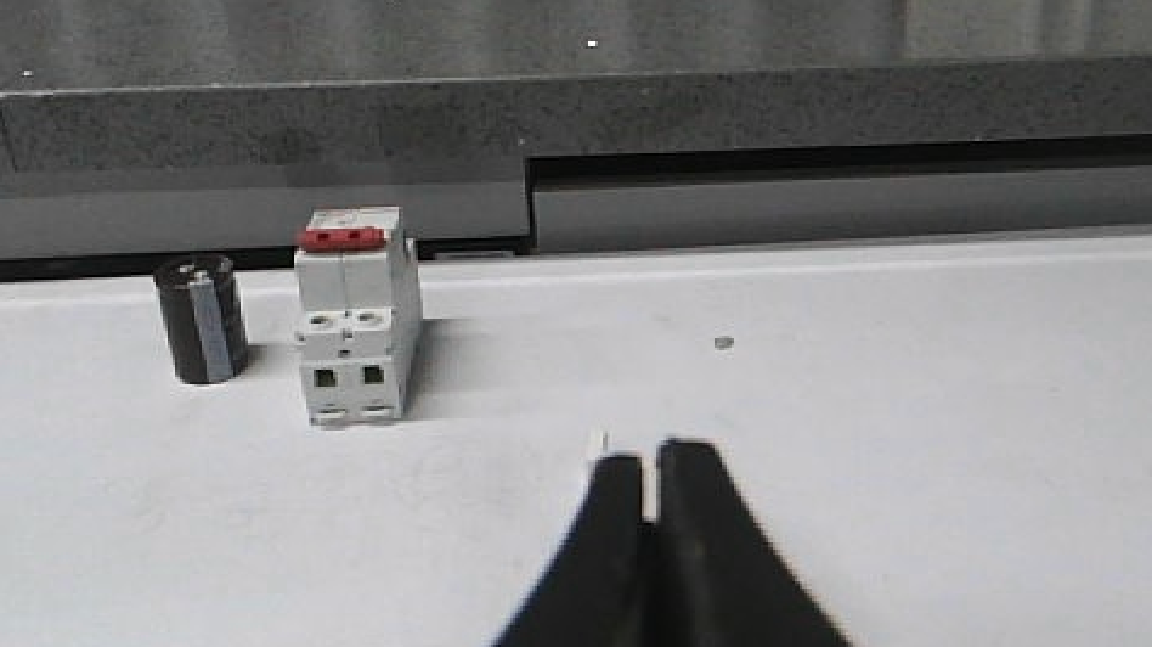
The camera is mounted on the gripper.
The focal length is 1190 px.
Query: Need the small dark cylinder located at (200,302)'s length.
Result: 5.2 centimeters
